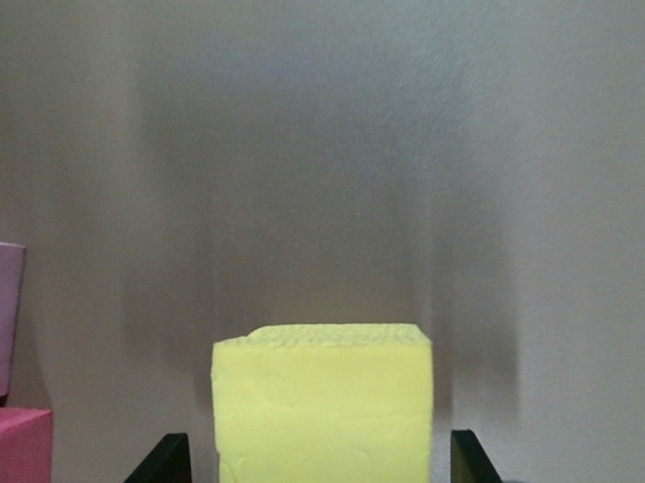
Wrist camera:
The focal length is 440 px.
* **fingertip-to-pink block at <0, 257> lateral offset:** left by 12.9 cm
* **the yellow block at <323, 405> alignment move from the gripper axis:** right by 0.3 cm, up by 3.2 cm
* **jaw tips to the pink block at <0, 257> forward along the approach axis:** 2.1 cm
